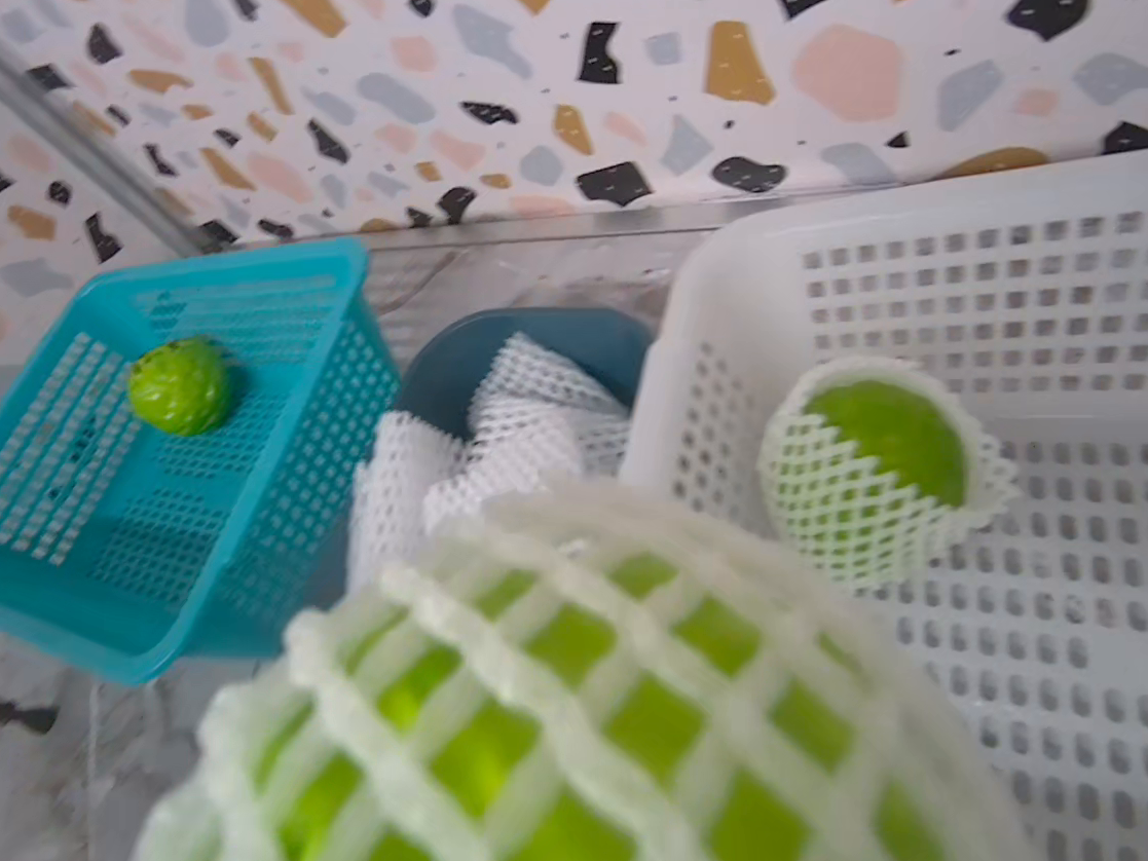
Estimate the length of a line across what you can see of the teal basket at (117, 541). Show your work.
Physical span ≈ 26.0 cm
Edge pixels: (64, 659), (260, 250)
Span in the image = √((260 - 64)² + (659 - 250)²) = 454 px
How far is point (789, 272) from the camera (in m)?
0.294
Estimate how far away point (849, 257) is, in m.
0.283
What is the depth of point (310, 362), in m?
0.384
